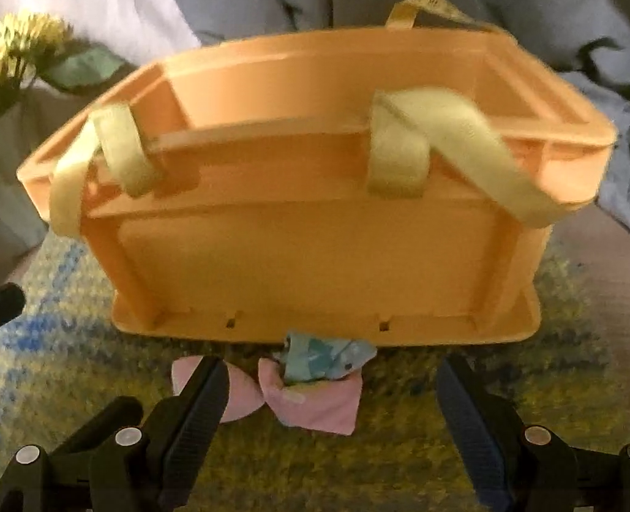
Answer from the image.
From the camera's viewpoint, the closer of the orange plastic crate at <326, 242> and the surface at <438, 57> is the orange plastic crate at <326, 242>.
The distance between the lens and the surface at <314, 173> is 0.140 metres.
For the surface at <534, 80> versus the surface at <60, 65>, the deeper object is the surface at <60, 65>.
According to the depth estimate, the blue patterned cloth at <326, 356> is 0.187 metres from the camera.
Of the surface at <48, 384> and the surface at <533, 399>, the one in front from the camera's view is the surface at <533, 399>.
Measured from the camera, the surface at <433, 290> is 0.196 metres away.
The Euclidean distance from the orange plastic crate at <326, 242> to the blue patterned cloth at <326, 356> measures 0.058 metres.
